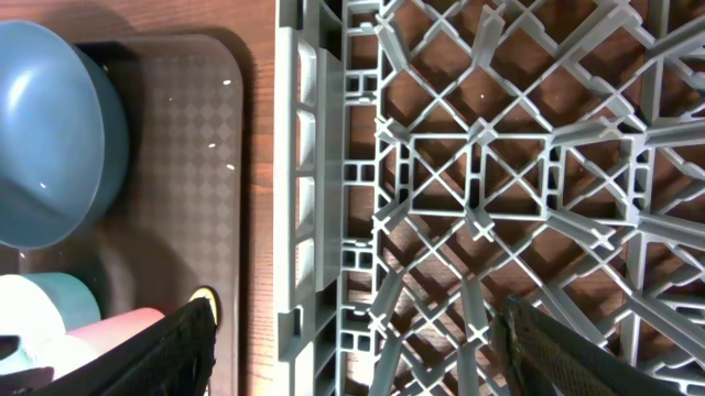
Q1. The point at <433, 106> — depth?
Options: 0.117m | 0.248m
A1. 0.248m

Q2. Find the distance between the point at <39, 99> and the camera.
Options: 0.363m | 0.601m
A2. 0.363m

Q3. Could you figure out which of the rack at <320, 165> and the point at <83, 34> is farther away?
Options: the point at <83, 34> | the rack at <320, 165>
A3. the point at <83, 34>

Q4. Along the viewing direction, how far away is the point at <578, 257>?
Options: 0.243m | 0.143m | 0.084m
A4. 0.243m

